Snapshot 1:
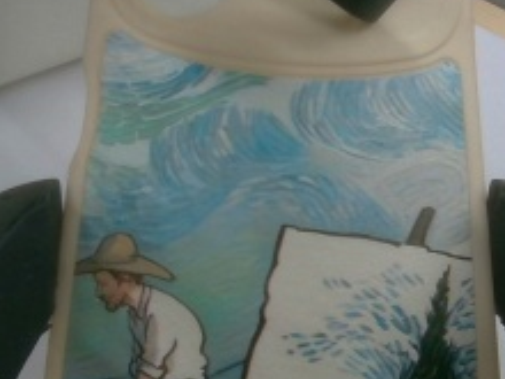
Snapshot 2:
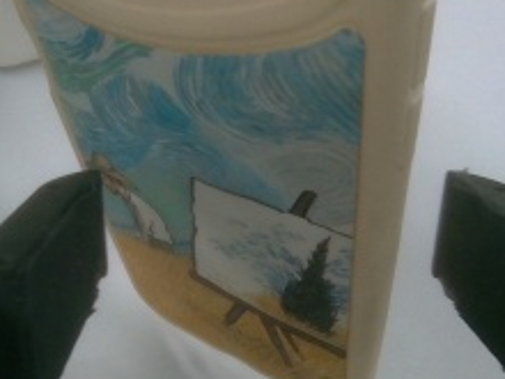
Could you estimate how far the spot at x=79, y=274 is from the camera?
0.086 m.
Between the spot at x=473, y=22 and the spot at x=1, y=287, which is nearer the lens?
The spot at x=1, y=287.
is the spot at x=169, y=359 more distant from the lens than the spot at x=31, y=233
Yes.
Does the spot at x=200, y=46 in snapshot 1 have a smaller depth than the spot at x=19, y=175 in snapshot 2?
Yes.
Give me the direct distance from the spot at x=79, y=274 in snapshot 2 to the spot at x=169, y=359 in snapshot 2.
0.109 m.
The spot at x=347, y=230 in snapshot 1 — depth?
0.079 m.
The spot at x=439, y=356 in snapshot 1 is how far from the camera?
0.076 m.
